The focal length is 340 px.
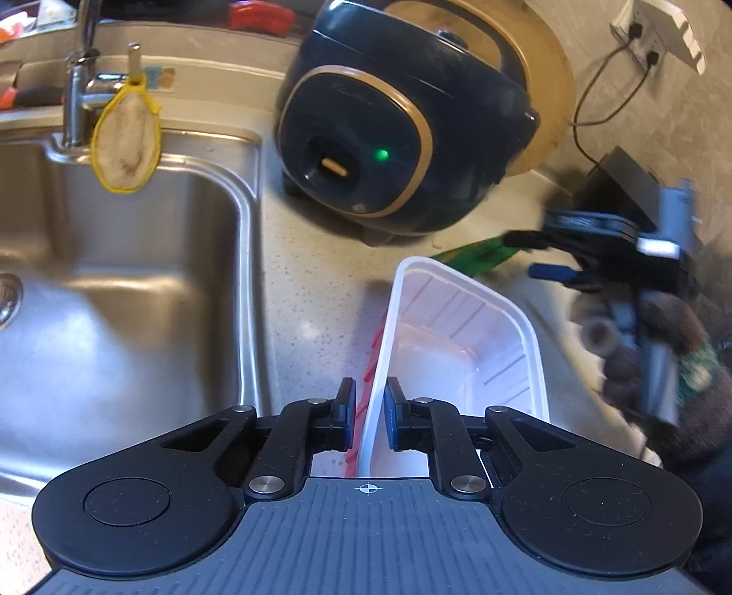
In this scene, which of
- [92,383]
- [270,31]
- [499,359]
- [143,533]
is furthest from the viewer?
[270,31]

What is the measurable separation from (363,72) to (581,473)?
0.743 feet

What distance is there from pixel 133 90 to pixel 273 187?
7.72 inches

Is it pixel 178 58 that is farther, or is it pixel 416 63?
pixel 178 58

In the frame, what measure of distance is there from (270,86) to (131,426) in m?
0.47

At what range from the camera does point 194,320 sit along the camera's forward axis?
1.252 ft

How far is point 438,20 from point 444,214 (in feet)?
0.98

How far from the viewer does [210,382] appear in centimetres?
33.8

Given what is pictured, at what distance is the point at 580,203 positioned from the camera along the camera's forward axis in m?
0.54

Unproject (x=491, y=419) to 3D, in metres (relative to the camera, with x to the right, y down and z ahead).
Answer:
(0.036, 0.033, 0.090)

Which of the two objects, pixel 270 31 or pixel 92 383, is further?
pixel 270 31

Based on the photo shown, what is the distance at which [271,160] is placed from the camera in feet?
1.08

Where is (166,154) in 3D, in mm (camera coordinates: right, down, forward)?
(-221, -164, 302)

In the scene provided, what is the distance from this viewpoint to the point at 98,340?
325 mm

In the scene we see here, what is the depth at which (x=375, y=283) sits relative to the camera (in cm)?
27.4

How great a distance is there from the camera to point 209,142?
1.104ft

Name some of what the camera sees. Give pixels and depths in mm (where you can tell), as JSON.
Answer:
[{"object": "white plastic tray", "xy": [462, 339], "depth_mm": 243}, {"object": "tabletop", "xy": [311, 292], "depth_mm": 241}, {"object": "wrapper", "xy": [476, 252]}, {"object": "yellow-rimmed scrubber", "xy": [125, 144], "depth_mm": 259}]

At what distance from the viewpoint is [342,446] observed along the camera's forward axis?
0.10 meters
